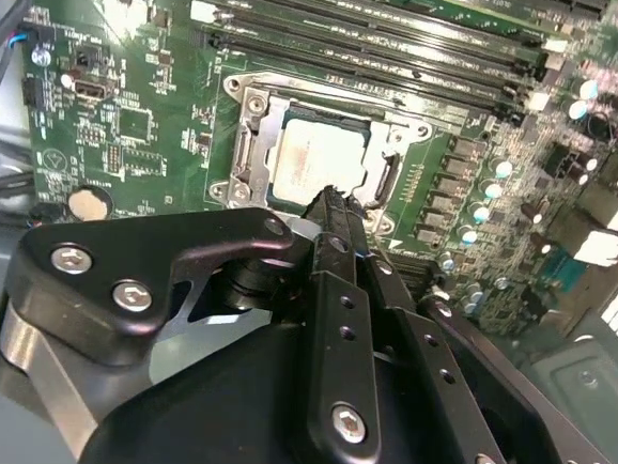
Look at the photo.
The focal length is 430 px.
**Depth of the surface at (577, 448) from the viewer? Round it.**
8 cm

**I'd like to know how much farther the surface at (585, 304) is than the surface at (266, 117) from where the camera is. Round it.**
3 cm

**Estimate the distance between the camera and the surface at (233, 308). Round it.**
11 cm

